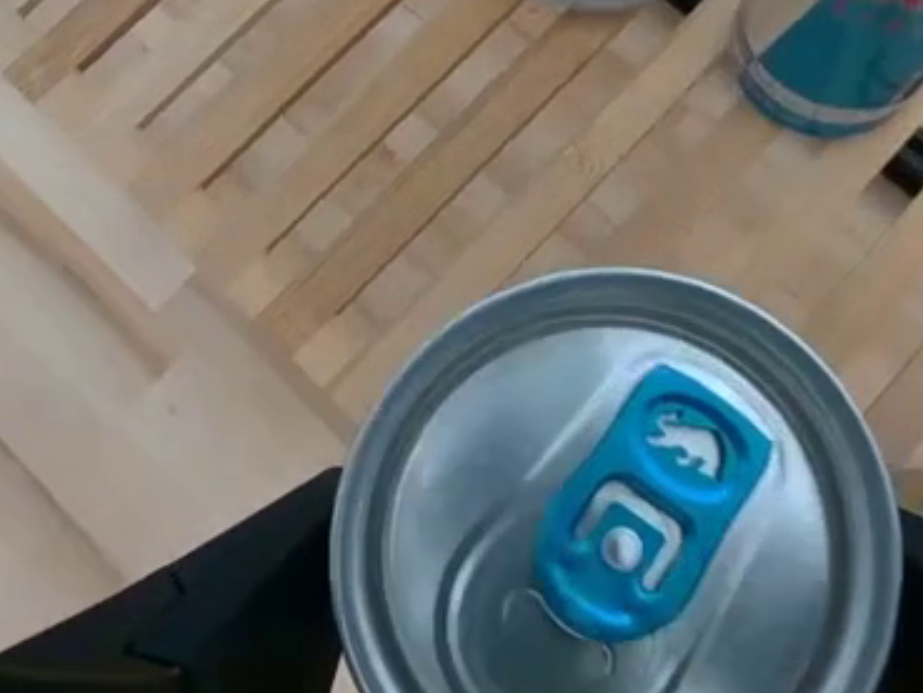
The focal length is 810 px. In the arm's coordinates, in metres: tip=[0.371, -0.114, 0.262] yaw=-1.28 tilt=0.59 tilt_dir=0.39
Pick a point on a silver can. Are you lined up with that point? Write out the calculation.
Silver can: pixel (616, 551)
Going straight down, the gripper lands at: (574, 494)
Gap right in the image ~ 0.003 m
Gap up in the image ~ -0.007 m
Image right, in the arm's axes = (cos(yaw), sin(yaw)) = (cos(-1.28), sin(-1.28)) = (0.287, -0.958)
Image up, in the arm's axes = (-sin(yaw), cos(yaw)) = (0.958, 0.287)
Move = gap right * image right + gap up * image up = 0.003 * (0.287, -0.958) + (-0.007) * (0.958, 0.287) = (-0.006, -0.005) m
Target = tip + move = (0.371, -0.114) + (-0.006, -0.005) = (0.365, -0.119) m
Length of the move = sqrt((-0.006)**2 + (-0.005)**2) = 0.008 m
Lined up (within 0.02 m)? 0.008 < 0.02, so yes
